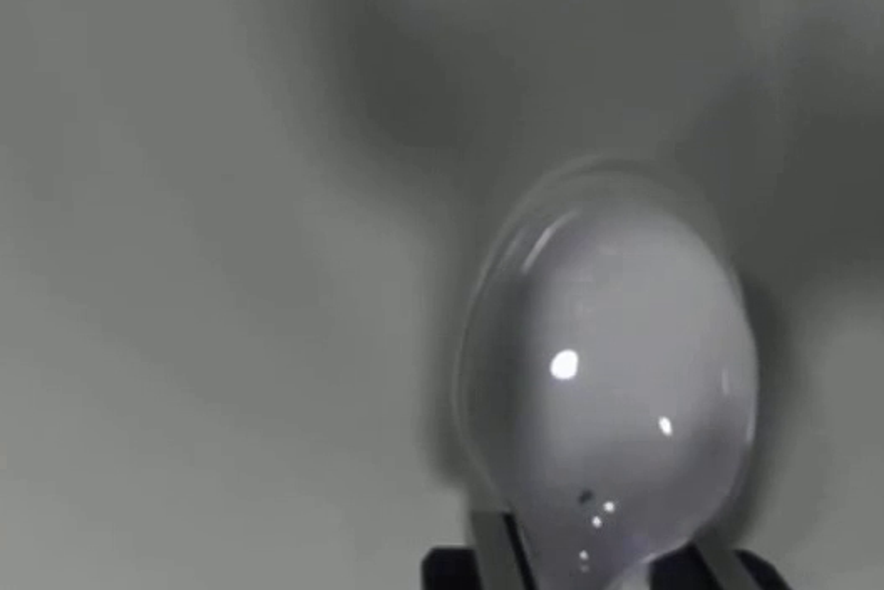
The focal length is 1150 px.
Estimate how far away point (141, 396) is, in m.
0.175
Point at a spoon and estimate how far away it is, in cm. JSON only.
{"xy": [608, 377], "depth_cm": 16.2}
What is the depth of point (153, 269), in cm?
16.7
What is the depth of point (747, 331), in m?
0.156
